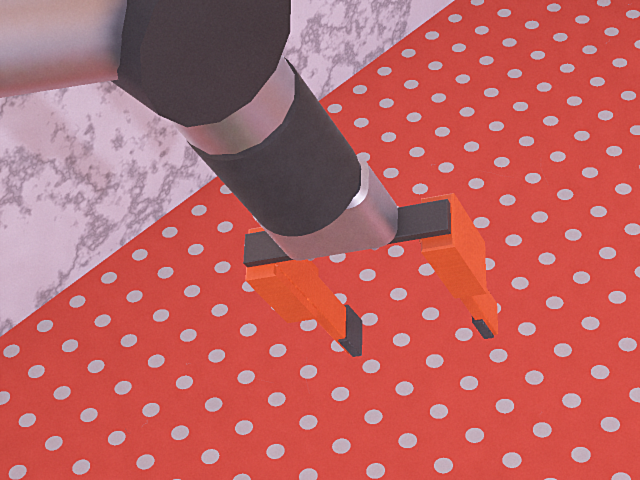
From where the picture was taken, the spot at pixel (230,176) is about 580 mm away.
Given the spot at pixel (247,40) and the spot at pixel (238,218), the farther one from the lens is the spot at pixel (238,218).
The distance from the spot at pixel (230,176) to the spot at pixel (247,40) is 88 mm.
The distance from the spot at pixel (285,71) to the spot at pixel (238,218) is 670 mm.
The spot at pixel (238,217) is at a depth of 1226 mm.
